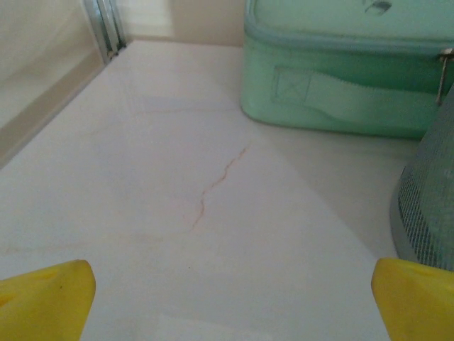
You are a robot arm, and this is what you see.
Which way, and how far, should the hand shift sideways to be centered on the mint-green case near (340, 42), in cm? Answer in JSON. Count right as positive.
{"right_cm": 8.2}
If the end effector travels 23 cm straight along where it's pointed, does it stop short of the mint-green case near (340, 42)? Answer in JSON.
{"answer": false}
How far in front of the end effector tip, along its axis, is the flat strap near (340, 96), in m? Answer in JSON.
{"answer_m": 0.163}
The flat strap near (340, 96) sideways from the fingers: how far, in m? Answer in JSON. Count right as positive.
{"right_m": 0.090}
